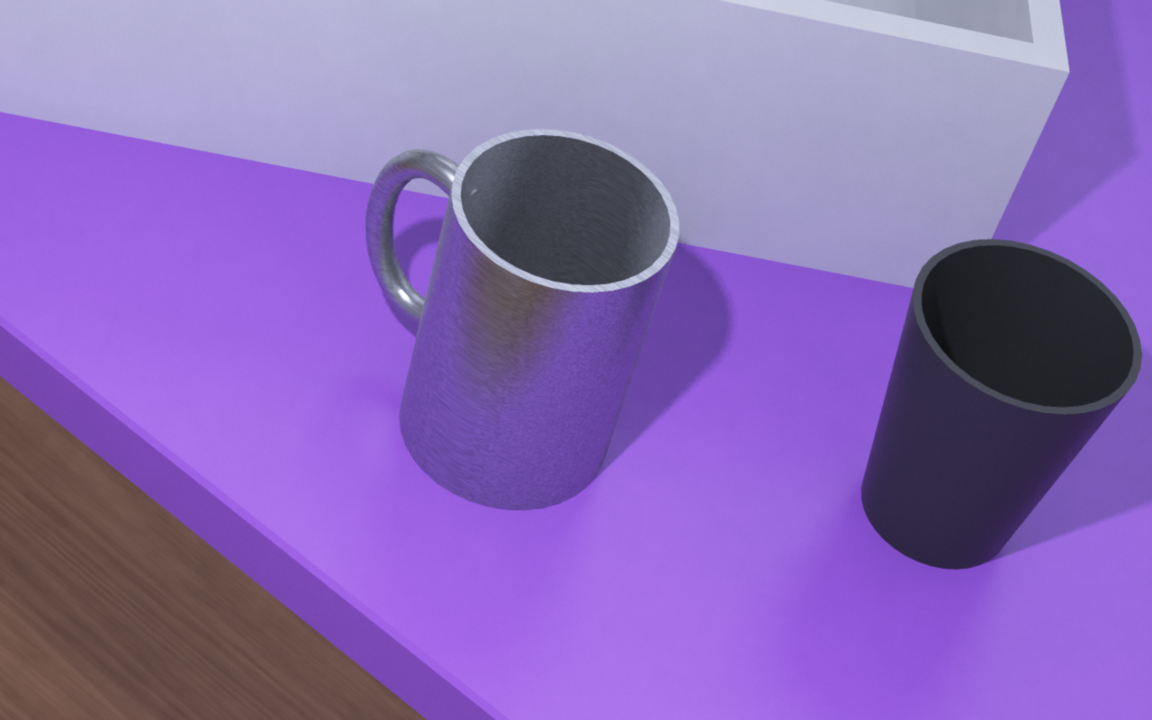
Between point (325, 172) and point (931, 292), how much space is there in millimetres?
248

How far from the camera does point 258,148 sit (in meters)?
0.917

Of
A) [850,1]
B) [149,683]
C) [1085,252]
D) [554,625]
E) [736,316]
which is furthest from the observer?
[149,683]

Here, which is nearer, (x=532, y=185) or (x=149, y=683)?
(x=532, y=185)

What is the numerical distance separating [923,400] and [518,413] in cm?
13.7

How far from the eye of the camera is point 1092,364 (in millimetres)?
828

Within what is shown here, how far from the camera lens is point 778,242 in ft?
3.076

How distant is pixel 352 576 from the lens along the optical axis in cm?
79.5

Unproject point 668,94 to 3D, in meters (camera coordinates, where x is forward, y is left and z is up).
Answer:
(0.886, -0.035, 0.100)

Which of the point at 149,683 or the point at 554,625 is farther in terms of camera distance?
the point at 149,683

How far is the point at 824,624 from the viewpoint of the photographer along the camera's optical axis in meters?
0.824

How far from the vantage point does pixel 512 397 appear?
30.98 inches

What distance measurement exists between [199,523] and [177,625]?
90.7 centimetres

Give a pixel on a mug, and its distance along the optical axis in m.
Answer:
(513, 335), 0.767 m

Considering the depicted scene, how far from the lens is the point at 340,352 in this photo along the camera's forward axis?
0.863 metres

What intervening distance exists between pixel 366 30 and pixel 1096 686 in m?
0.353

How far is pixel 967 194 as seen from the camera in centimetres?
91.4

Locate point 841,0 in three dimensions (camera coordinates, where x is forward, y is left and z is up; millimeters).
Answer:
(1068, -120, 162)
